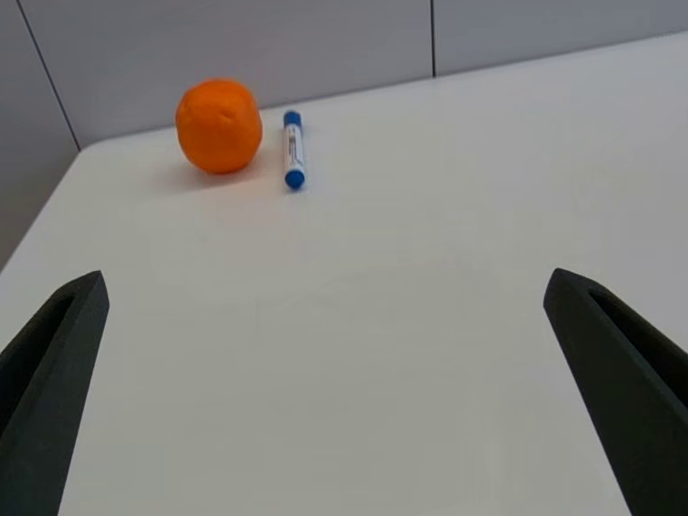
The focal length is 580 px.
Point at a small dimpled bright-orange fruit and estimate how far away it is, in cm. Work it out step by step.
Position in the image: (219, 118)
Edges: (211, 80), (226, 172)
Size in the image = √((226 − 211)² + (172 − 80)²) = 93 px
Physical size ≈ 7.6 cm
Depth = focal length × physical size / size in the image = 580 × 7.6 / 93 = 47.4 cm
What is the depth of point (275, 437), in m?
0.27
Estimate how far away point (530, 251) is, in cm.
34.9
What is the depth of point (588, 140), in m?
0.45
